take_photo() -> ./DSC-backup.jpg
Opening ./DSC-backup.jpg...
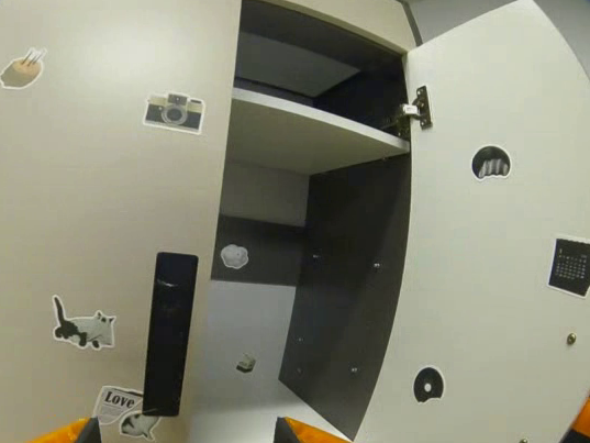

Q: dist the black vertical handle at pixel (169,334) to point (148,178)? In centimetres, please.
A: 13.3 cm.
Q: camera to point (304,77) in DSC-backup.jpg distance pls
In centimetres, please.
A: 55.6 cm.
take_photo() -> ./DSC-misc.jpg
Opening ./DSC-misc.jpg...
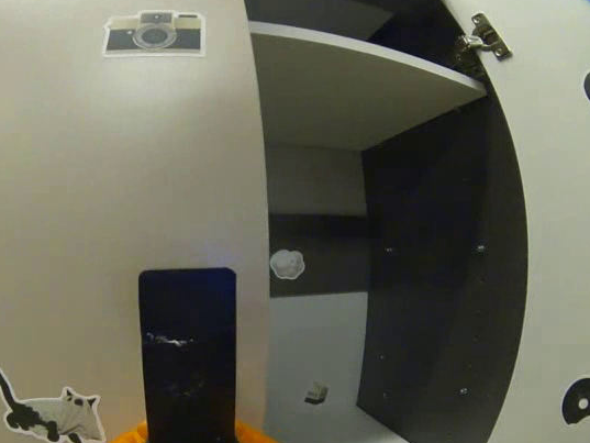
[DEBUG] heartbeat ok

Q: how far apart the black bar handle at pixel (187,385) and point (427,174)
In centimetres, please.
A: 36.1 cm.
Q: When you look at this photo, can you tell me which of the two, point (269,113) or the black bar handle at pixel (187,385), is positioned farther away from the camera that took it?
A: Point (269,113).
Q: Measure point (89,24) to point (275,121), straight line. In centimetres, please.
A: 25.9 cm.
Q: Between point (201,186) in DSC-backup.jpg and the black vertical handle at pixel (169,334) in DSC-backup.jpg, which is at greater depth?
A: Point (201,186) in DSC-backup.jpg.
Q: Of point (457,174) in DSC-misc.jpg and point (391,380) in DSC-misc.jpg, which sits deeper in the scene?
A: Point (391,380) in DSC-misc.jpg.
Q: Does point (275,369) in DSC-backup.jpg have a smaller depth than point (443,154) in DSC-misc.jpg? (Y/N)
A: N.
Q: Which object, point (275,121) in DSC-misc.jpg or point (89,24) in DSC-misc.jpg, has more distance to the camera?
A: Point (275,121) in DSC-misc.jpg.
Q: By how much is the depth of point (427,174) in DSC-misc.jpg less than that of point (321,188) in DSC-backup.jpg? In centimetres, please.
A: 22.7 cm.
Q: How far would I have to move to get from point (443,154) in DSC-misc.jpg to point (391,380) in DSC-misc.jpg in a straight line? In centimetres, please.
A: 32.2 cm.
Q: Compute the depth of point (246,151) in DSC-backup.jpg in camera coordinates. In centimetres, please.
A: 50.8 cm.
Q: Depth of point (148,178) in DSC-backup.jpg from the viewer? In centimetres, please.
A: 24.8 cm.
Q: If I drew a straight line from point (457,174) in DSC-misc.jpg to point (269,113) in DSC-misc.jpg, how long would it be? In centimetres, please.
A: 20.5 cm.
